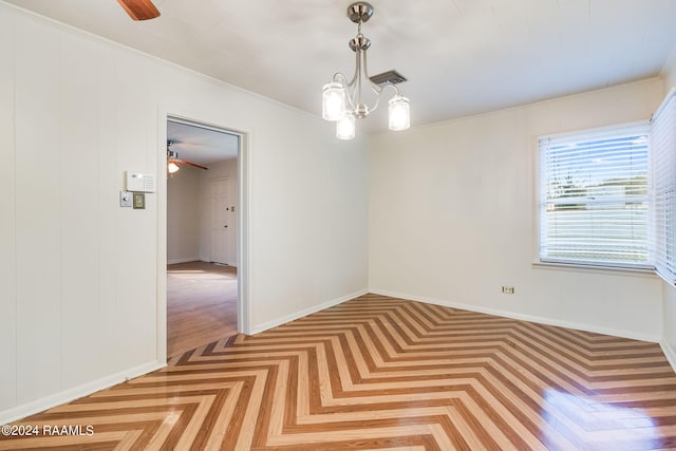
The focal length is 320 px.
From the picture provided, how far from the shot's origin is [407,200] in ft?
15.2

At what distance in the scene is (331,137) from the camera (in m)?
4.31

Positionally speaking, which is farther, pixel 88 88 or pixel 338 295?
pixel 338 295

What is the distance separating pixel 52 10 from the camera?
196 centimetres

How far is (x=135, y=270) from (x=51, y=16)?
5.80ft

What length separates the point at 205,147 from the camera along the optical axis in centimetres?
630

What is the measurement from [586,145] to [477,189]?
1160mm

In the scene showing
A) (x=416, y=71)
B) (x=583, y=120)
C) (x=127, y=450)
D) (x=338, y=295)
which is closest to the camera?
(x=127, y=450)

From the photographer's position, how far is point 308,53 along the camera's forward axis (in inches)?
98.3

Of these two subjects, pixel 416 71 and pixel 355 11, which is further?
pixel 416 71

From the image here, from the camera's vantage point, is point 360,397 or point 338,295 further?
point 338,295

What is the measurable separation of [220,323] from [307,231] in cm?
147

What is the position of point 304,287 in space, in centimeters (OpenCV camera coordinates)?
(-41, 77, 392)

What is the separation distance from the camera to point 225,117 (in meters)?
3.04

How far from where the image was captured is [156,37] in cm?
226

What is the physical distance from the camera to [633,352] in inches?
112

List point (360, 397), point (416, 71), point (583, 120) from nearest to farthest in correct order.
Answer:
point (360, 397) → point (416, 71) → point (583, 120)

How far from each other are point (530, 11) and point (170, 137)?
5377mm

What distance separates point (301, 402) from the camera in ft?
6.89

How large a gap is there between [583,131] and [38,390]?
5112 millimetres

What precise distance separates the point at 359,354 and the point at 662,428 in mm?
1965

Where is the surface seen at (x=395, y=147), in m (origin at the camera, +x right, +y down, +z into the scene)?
(0.86, -1.17, 4.72)

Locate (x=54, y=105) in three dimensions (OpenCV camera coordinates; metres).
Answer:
(-1.86, -0.79, 2.08)
